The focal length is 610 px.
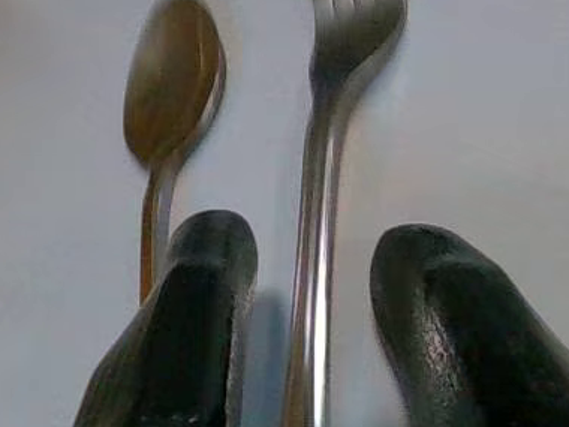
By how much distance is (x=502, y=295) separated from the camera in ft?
0.255

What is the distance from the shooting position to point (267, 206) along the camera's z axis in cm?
13.2

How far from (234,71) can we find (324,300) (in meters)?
0.079

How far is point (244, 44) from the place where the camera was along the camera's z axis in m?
0.168

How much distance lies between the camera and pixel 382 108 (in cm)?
13.2

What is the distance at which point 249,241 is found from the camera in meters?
0.105

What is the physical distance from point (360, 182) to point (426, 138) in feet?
0.052

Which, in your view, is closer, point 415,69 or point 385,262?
point 385,262

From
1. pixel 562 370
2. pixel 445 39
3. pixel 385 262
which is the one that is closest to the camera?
pixel 562 370

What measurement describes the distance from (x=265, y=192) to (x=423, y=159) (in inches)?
1.37

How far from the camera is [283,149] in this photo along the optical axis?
13.9cm

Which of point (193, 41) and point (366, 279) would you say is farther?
point (193, 41)

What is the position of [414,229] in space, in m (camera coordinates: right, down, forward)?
(0.021, 0.003, 0.101)

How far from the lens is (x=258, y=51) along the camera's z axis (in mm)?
163

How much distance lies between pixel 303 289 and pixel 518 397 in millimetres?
54

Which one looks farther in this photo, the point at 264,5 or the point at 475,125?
the point at 264,5

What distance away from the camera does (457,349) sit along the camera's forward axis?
2.81 inches

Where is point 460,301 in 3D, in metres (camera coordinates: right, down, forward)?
(0.022, 0.011, 0.076)

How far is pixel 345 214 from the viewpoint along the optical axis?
0.399 feet

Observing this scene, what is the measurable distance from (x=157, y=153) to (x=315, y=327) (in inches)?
2.96

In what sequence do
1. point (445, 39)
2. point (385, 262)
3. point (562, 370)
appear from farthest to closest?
point (445, 39), point (385, 262), point (562, 370)

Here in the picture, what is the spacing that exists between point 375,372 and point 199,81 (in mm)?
98

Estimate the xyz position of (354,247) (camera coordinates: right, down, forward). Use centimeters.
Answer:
(1.3, 0.7, 11.6)
